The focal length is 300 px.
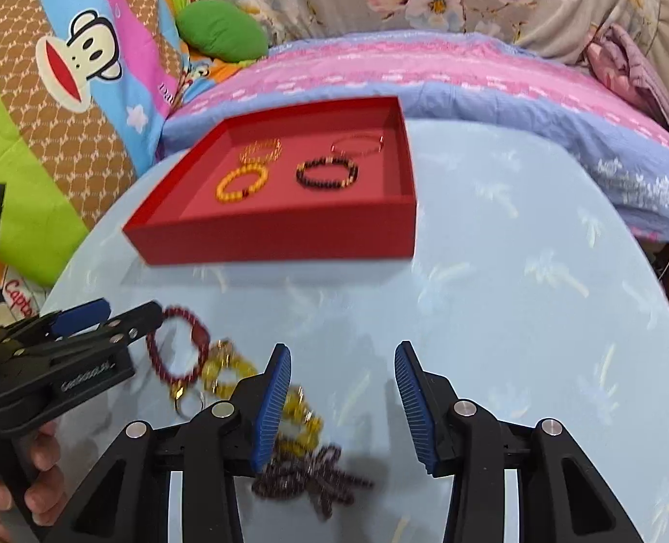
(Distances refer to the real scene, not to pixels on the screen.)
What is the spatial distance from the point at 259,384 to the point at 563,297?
0.641 ft

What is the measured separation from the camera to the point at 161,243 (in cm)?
22.0

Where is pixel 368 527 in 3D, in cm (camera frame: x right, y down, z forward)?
(1.5, 12.0, 10.3)

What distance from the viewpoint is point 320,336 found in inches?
7.00

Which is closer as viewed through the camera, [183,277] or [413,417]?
[413,417]

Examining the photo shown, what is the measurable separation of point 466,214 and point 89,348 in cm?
26.7

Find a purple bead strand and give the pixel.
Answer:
(312, 476)

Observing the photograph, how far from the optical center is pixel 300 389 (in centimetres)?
15.7

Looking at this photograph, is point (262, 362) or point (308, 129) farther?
point (308, 129)

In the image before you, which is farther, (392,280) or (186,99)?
(186,99)

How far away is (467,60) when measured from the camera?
56.8 cm

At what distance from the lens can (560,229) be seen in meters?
0.202

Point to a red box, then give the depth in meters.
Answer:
(283, 243), 0.206 meters

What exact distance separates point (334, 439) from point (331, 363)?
4.4 centimetres

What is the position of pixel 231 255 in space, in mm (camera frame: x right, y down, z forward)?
(-79, -13, 223)

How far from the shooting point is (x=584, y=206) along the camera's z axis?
218 mm

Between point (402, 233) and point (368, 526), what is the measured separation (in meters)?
0.169

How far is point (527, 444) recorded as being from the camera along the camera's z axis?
0.062m

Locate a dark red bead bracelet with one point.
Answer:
[178, 347]

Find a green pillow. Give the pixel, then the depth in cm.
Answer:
[222, 31], 66.1 cm

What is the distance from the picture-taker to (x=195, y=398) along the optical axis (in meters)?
0.161
